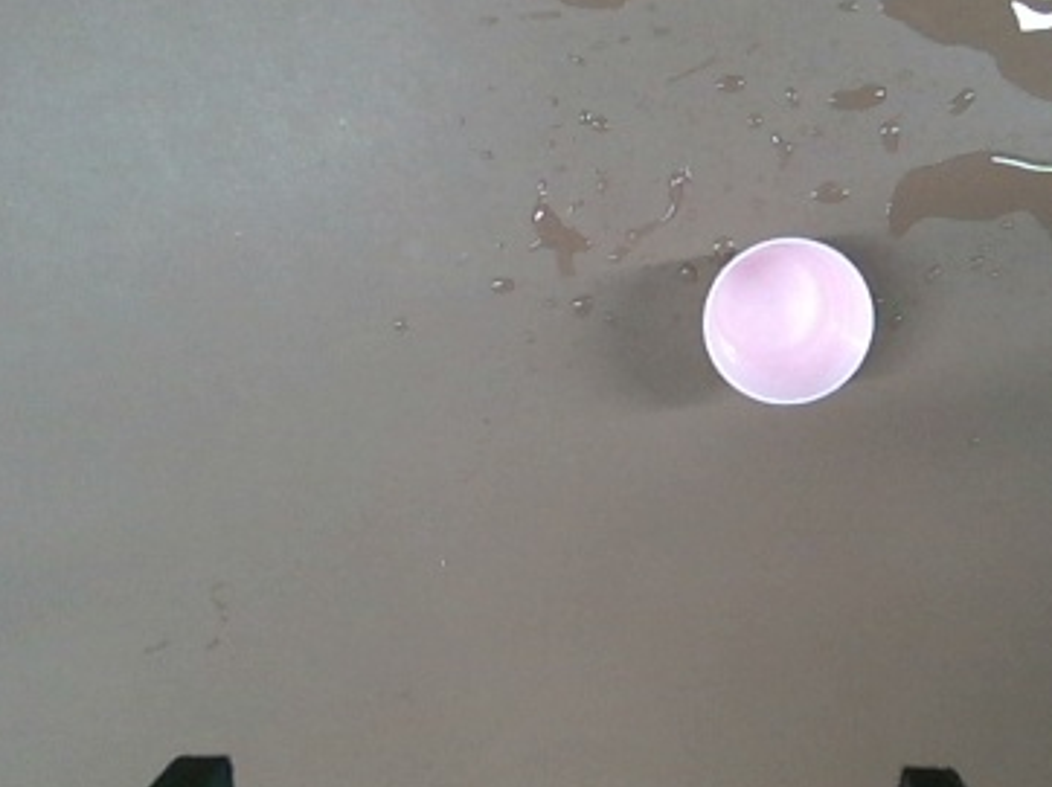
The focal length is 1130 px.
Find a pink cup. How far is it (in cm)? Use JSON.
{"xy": [789, 317], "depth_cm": 58.7}
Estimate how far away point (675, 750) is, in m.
0.648
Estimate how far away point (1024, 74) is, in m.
0.570
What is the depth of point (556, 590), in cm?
62.7
